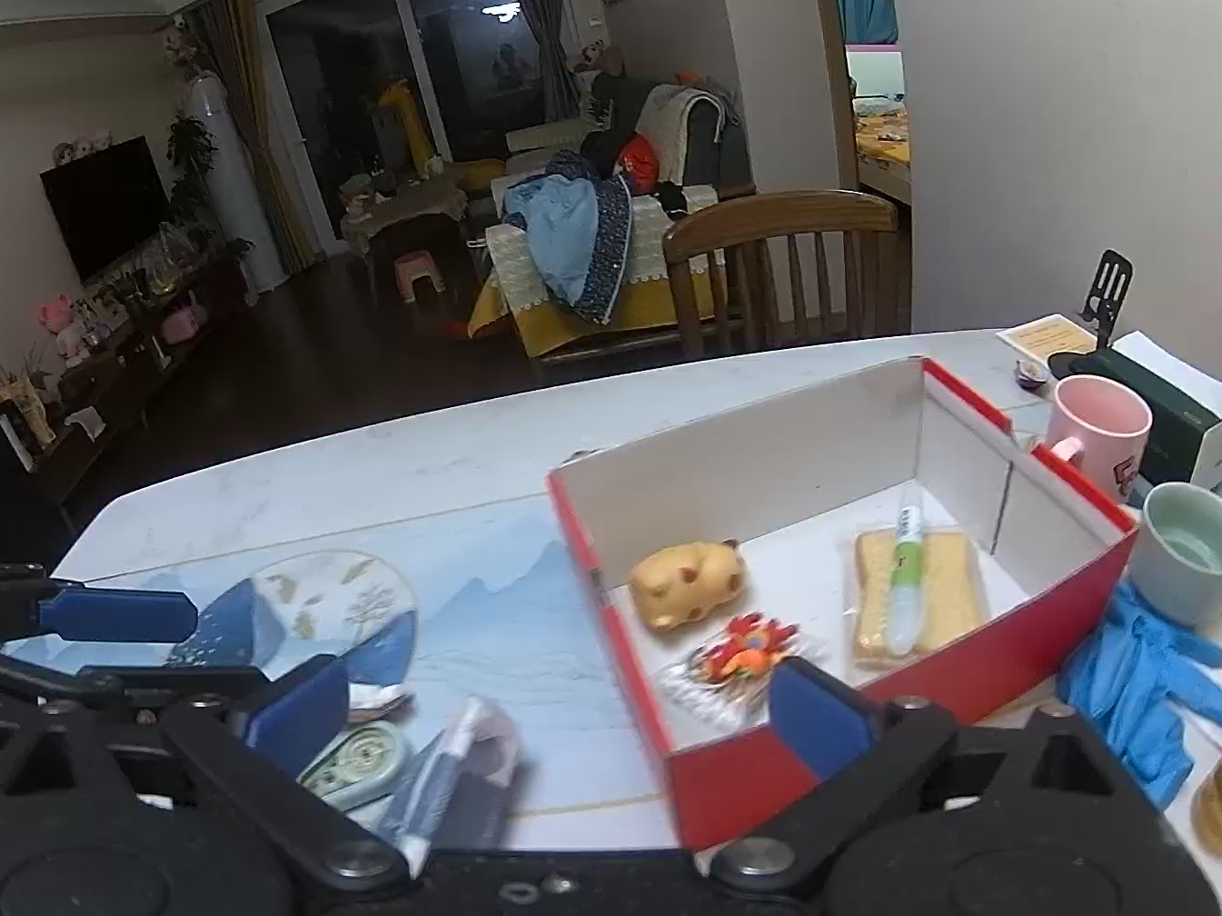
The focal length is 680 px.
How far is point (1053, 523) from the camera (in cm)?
32.7
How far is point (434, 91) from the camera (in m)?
4.05
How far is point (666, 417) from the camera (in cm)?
62.3
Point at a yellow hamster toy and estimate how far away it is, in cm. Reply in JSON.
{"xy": [686, 584], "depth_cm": 39.9}
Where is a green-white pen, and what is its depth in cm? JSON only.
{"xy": [909, 575], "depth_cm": 35.4}
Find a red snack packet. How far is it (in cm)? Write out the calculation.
Location: (745, 657)
Edge pixels: (692, 712), (776, 620)
Span in pixels = √((776 - 692)² + (712 - 620)²) = 125 px
Real span ≈ 6.9 cm
Distance = focal length × real span / span in pixels = 680 × 6.9 / 125 = 37.5 cm
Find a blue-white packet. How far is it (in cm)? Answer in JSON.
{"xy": [448, 780], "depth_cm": 29.6}
